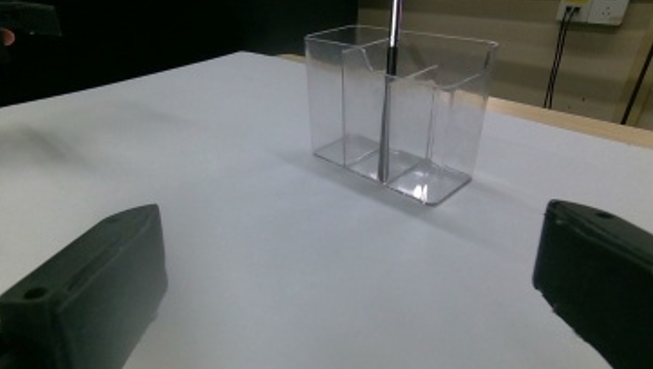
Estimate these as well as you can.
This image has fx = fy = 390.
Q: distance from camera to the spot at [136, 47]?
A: 106.8 centimeters.
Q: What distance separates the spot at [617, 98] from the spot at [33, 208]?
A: 154.5 centimeters.
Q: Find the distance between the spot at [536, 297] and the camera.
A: 20.4 centimeters.
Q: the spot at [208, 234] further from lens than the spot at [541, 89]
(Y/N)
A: N.
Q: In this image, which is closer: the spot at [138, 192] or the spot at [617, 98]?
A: The spot at [138, 192].
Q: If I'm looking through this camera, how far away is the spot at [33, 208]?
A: 29.1 centimeters.
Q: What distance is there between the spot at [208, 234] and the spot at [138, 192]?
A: 9.1 centimeters.
